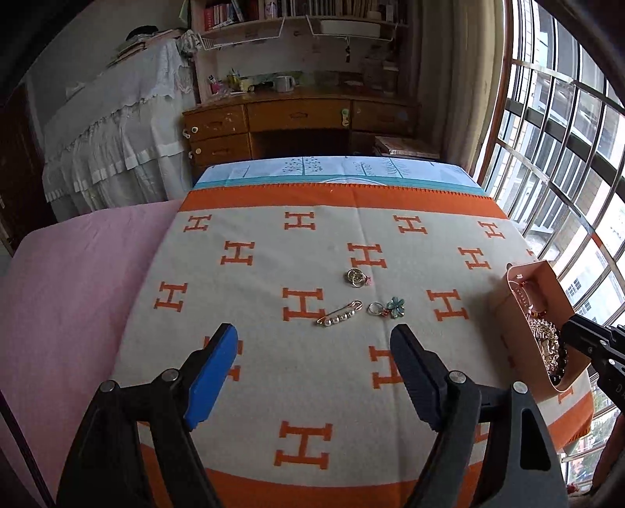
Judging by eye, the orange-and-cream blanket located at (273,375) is 210 mm from the camera.
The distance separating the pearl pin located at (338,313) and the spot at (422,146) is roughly 964 mm.
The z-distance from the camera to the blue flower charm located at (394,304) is 247 mm.
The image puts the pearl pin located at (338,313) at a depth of 251 mm.
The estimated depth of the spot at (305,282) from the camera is 282 mm.
